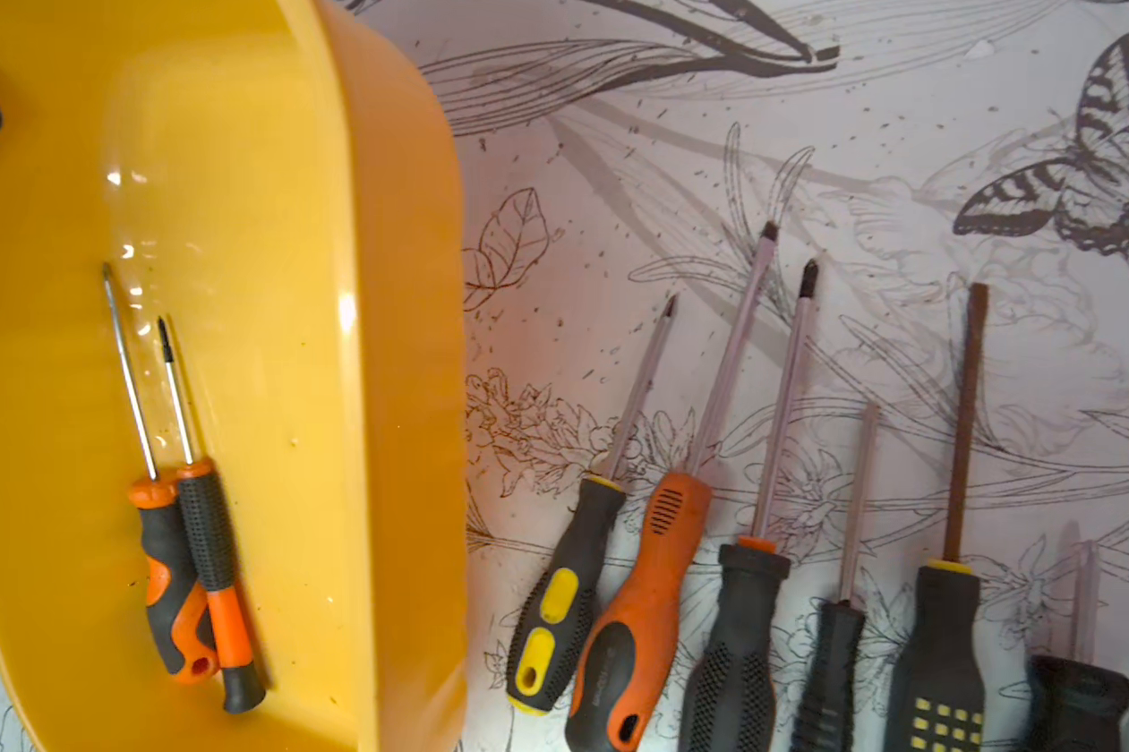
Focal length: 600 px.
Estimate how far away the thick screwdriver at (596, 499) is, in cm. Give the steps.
Physical size ≈ 15.0 cm
Edge pixels: (525, 711), (661, 311)
Size in pixels = √((661 - 525)² + (711 - 311)²) = 422 px
Depth = focal length · physical size / size in pixels = 600 · 15.0 / 422 = 21.3 cm
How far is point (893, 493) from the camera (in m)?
0.223
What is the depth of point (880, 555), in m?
0.222
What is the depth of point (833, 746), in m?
0.203
